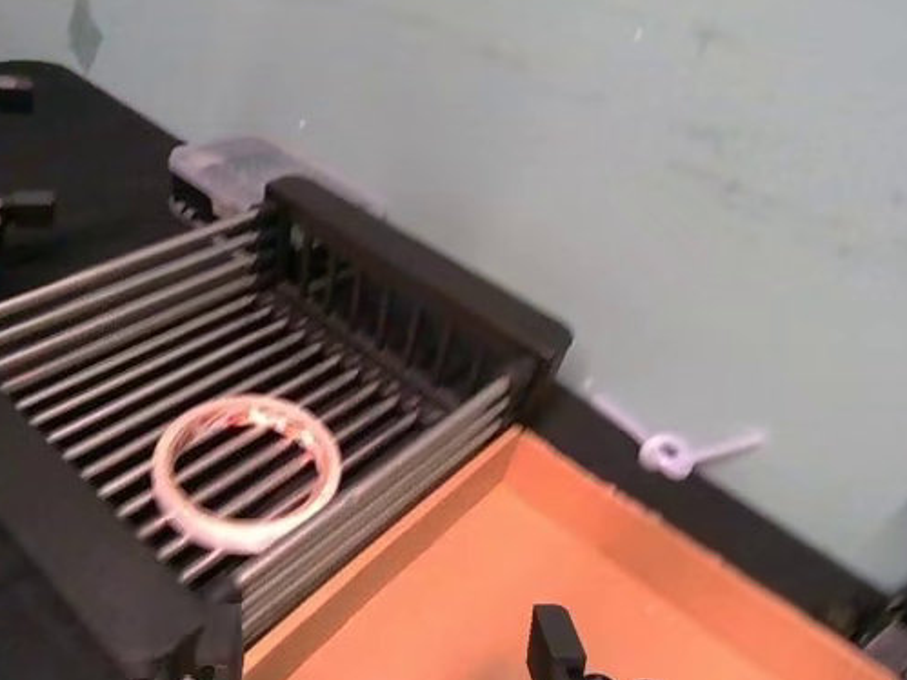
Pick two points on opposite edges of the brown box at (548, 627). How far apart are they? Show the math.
Real size ≈ 24.6 cm
Edges: (313, 597), (892, 673)
Size in the image = √((892 − 313)² + (673 − 597)²) = 584 px
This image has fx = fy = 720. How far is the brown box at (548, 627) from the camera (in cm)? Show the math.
Depth = focal length × real size ÷ size in the image = 720 × 24.6 ÷ 584 = 30.3 cm
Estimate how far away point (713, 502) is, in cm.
40.8
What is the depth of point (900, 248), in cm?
30.7
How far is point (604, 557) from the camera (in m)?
0.370
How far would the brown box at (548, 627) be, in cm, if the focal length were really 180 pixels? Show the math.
Depth = focal length × real size ÷ size in the image = 180 × 24.6 ÷ 584 = 7.6 cm
